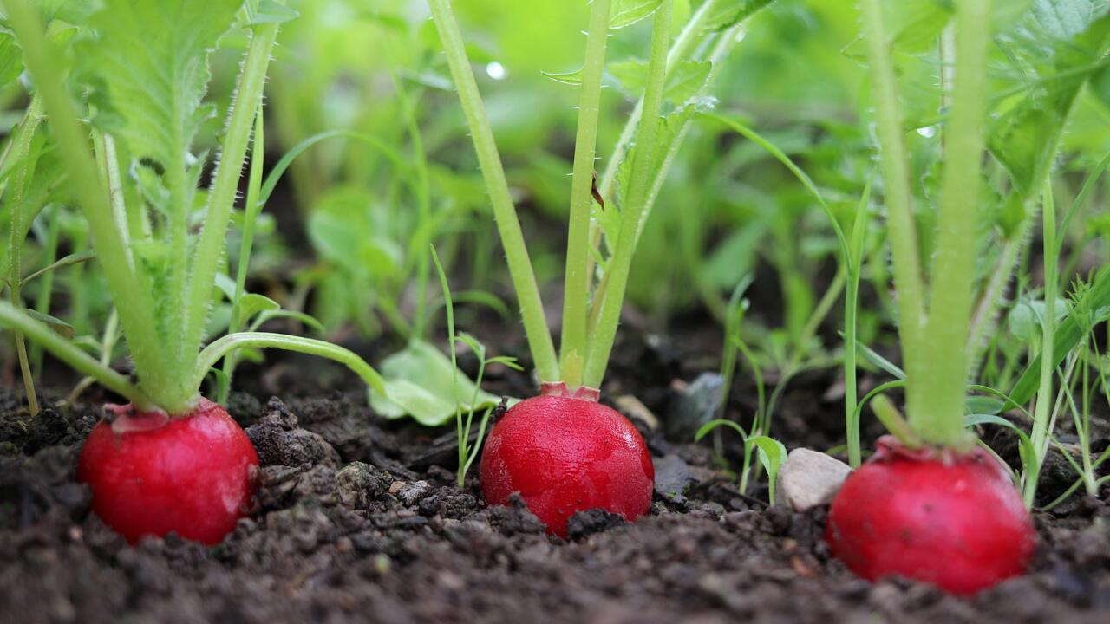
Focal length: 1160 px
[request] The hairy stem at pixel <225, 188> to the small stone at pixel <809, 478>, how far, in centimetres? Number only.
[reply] 9.7
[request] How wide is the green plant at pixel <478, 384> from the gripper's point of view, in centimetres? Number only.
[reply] 1.2
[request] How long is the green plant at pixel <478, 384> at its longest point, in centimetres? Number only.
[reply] 4.0
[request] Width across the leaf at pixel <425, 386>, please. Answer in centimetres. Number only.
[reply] 1.5
